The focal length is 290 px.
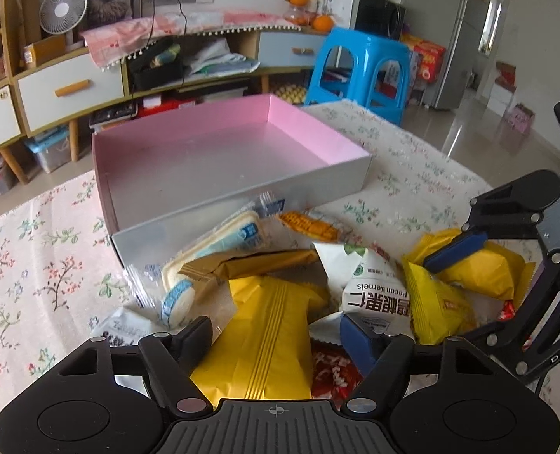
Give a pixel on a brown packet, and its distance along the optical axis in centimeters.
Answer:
(258, 263), 17.4 centimeters

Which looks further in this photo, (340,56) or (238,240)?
(340,56)

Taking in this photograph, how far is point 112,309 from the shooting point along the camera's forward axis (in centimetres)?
18.2

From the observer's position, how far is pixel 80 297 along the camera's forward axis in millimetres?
184

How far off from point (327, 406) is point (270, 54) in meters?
1.297

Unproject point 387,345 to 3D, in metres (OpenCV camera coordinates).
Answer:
(0.038, 0.041, 0.090)

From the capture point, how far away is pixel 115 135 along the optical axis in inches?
11.34

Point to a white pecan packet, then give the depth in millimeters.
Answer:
[374, 290], 157 millimeters

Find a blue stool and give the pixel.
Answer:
(359, 69)

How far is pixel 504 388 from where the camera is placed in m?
0.050

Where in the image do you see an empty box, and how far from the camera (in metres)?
(153,235), 0.189 metres

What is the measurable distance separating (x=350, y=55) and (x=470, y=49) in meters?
1.181

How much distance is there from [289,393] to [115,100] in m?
1.060

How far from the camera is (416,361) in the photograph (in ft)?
0.266

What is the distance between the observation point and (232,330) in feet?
0.423

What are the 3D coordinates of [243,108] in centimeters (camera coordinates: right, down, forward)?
(-5.0, -16.6, 37.8)

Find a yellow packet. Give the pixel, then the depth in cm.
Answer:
(269, 325), 13.2 cm

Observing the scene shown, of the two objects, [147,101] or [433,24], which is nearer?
[147,101]

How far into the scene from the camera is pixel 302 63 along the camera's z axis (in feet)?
3.953

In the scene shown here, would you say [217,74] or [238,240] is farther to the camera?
[217,74]

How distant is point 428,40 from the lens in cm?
149.7

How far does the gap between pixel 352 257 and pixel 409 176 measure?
241 millimetres
